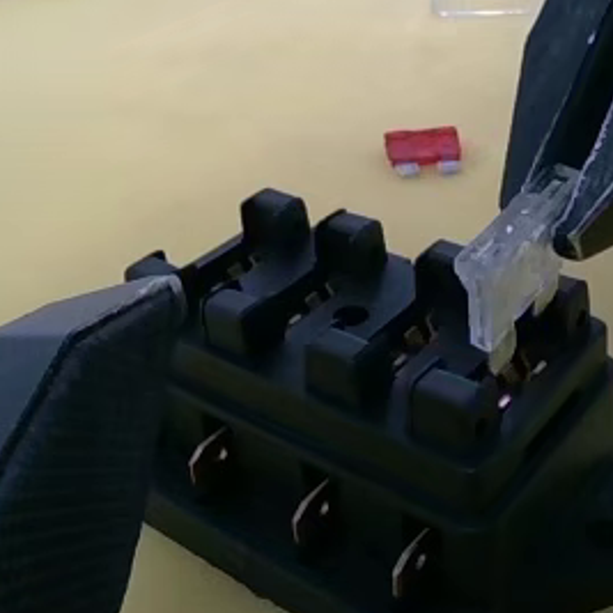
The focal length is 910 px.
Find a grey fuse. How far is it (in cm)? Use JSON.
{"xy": [510, 267], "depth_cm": 9.6}
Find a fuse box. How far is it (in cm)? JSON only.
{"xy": [391, 453], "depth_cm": 10.6}
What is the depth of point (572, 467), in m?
0.116
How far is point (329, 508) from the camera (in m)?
0.115
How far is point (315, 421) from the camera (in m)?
0.112
